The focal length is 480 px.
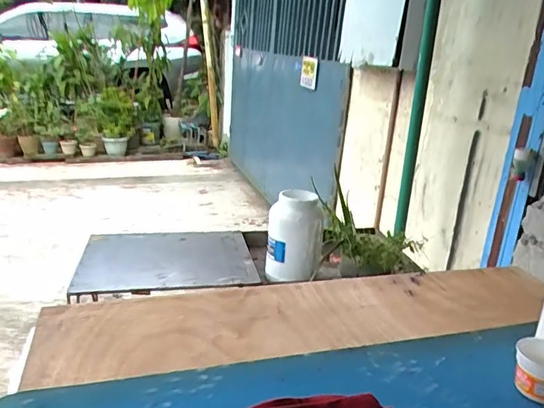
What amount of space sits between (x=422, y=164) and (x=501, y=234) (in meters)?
0.709

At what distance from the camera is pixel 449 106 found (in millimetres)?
2123

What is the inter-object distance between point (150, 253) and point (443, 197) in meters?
1.305

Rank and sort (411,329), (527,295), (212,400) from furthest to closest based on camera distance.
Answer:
(527,295) → (411,329) → (212,400)

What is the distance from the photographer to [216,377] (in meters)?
0.816

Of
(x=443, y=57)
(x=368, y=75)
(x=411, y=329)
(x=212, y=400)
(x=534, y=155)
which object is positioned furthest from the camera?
(x=368, y=75)

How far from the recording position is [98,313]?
0.978 m

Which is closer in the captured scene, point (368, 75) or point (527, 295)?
point (527, 295)

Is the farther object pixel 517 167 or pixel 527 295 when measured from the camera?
pixel 517 167

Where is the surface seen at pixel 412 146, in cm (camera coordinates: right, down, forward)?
(56.1, -22.8, 190.6)

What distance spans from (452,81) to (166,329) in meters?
1.700

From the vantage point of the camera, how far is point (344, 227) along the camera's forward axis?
138.7 cm

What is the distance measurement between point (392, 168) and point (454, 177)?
480mm

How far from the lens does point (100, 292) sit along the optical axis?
3.822 ft

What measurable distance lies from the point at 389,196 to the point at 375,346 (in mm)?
1624

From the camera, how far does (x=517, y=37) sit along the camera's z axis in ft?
5.518

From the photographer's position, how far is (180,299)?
107.0cm

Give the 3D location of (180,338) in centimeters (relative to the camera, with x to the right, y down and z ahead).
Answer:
(-17.7, 26.0, 92.7)

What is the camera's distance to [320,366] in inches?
34.34

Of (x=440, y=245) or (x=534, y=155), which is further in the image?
(x=440, y=245)

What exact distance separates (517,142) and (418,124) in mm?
462

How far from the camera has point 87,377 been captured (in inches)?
31.91

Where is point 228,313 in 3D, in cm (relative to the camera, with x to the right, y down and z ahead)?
(-9.5, 23.9, 104.6)
